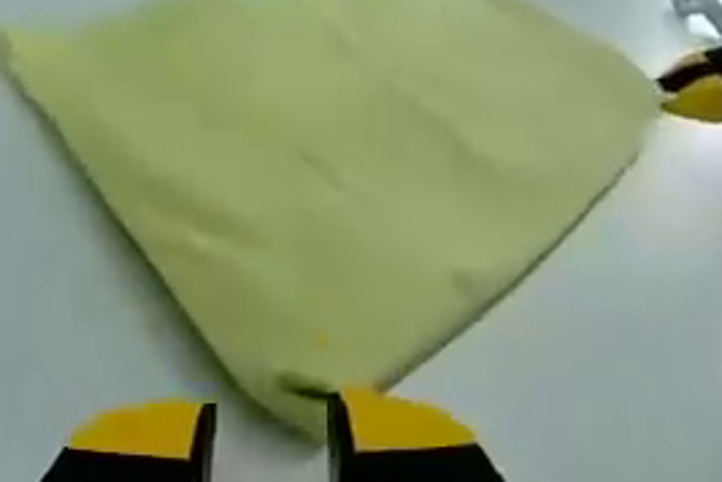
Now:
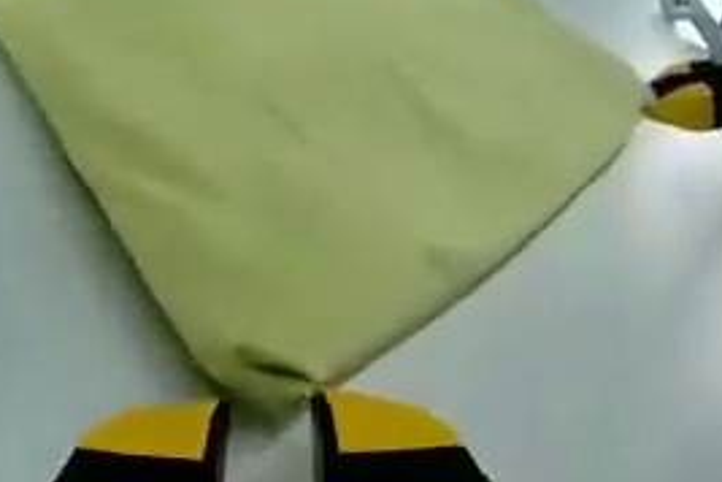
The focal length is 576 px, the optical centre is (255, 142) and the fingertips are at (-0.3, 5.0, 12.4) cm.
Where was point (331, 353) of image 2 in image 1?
[361, 374]
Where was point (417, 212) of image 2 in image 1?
[441, 238]
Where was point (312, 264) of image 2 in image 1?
[343, 295]
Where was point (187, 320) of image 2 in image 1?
[234, 357]
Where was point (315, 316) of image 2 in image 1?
[347, 342]
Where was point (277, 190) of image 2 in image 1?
[310, 231]
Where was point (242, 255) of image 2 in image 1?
[282, 295]
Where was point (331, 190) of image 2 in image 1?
[359, 225]
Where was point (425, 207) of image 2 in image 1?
[449, 232]
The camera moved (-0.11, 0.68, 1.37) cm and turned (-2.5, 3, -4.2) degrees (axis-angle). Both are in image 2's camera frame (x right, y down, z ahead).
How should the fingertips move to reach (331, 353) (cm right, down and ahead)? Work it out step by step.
In image 1: (361, 374)
Lens distortion: too large to triangulate
Depth by eye ≈ 13.8 cm
Right of the camera ≈ 1.9 cm
Down from the camera ≈ 5.3 cm
Offset = (right, down, depth) - fingertips = (1.9, 5.3, 13.8) - (-0.3, 5.0, 12.4) = (2.2, 0.3, 1.4) cm
Between the fingers? maybe
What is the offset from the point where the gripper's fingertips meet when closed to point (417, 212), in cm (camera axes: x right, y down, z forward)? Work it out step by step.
In image 1: (441, 238)
Lens distortion: too large to triangulate
Depth by eye ≈ 18.7 cm
Right of the camera ≈ 5.5 cm
Down from the camera ≈ 2.3 cm
Offset = (right, down, depth) - fingertips = (5.5, 2.3, 18.7) - (-0.3, 5.0, 12.4) = (5.8, -2.7, 6.3) cm
Between the fingers? no
